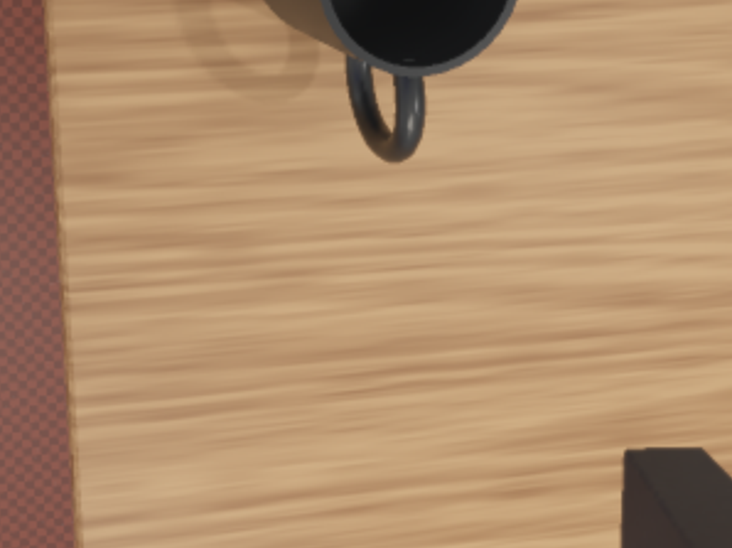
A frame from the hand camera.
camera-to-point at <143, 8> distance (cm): 45.2
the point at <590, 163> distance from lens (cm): 52.7
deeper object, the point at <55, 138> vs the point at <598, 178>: point at <598, 178>
